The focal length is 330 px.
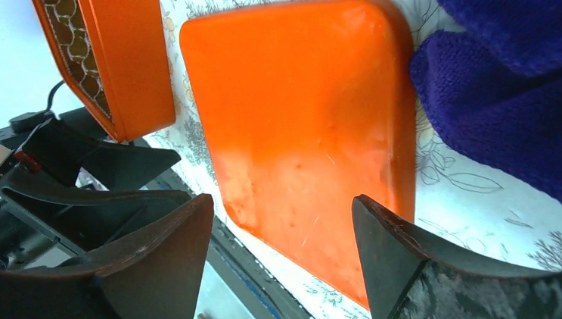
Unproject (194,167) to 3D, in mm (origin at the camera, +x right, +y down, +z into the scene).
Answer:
(-96, 8, 364)

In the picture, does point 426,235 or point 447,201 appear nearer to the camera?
point 426,235

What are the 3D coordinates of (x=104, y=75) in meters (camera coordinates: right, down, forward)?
(-0.143, -0.068, 0.265)

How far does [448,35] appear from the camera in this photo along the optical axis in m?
0.11

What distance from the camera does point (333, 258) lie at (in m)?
0.22

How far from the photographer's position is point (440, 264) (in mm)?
70

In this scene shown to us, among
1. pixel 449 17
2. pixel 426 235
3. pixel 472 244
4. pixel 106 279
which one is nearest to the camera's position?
pixel 106 279

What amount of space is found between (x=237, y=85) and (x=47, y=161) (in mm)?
181

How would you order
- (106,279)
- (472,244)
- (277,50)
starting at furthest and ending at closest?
(277,50) > (472,244) > (106,279)

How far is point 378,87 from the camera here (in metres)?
0.14

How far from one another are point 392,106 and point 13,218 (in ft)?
0.92

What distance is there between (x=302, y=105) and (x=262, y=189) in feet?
0.31

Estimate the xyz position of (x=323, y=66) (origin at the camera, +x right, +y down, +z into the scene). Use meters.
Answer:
(0.021, -0.045, 0.160)

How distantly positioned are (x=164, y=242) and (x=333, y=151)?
112 millimetres

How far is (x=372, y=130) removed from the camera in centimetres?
15.2

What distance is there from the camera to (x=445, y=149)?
139 millimetres

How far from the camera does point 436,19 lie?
12.0 centimetres

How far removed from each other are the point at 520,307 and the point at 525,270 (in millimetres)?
19

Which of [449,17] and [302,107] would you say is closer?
[449,17]

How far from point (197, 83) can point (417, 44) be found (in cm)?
17.7

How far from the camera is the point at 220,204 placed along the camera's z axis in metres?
0.35

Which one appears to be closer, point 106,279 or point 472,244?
point 106,279

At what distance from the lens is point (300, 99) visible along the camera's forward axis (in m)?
0.18
